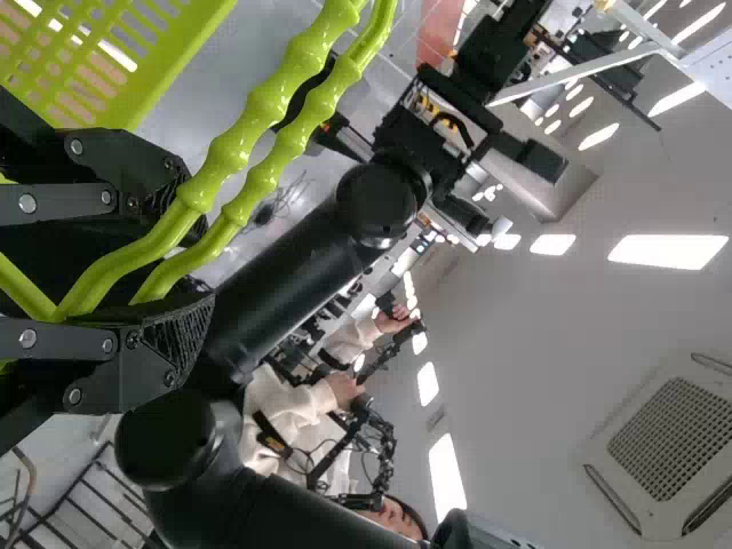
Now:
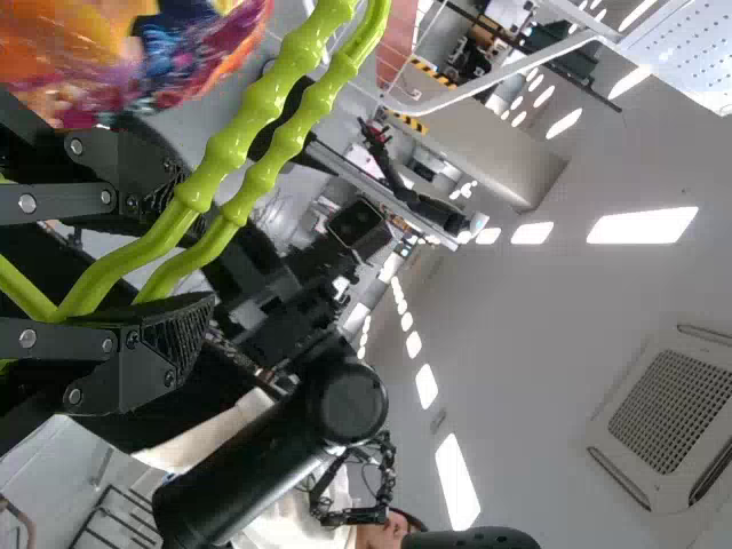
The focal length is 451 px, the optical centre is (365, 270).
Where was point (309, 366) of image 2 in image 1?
moved
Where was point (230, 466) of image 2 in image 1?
moved
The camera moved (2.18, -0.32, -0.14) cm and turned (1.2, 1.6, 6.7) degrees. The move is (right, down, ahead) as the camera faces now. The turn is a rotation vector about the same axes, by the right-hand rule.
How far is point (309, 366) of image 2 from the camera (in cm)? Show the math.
Same point in image 1: it moved, so can't triangulate
Depth by eye: about 36.8 cm
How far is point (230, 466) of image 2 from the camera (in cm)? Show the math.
Same point in image 1: it moved, so can't triangulate
Depth by eye: about 37.7 cm
